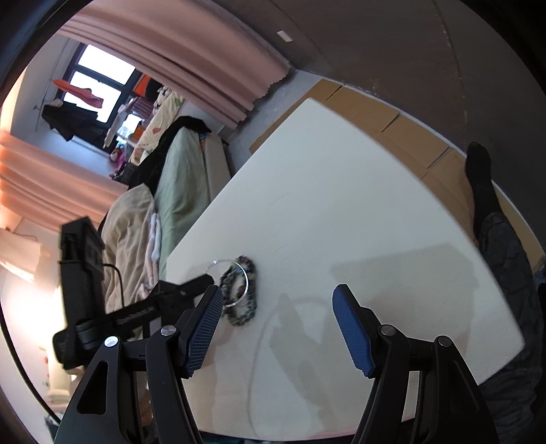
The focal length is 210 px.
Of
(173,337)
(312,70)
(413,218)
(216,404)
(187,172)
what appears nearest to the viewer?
(173,337)

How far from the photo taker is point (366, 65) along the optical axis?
0.54 m

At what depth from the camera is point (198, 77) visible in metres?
1.08

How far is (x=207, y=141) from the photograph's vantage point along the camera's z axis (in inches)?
47.88

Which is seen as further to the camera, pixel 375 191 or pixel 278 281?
pixel 278 281

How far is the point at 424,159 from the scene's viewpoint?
1.718 feet

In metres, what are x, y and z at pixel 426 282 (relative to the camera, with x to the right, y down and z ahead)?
(0.097, 0.031, 0.108)

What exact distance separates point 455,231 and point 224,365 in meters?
0.27

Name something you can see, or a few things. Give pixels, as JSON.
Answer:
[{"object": "bangle", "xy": [235, 283]}, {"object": "black sock", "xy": [484, 191]}]

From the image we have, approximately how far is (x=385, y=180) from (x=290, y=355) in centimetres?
16.8

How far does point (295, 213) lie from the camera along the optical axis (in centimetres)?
21.3

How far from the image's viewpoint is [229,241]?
0.930 feet

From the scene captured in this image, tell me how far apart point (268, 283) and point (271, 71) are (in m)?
1.59

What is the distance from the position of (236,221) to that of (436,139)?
2.286ft

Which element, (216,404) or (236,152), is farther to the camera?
(236,152)

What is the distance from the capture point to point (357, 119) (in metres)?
0.76

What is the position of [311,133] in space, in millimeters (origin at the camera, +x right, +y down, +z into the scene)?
(43, -124, 233)

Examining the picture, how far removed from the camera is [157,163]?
1.00 m
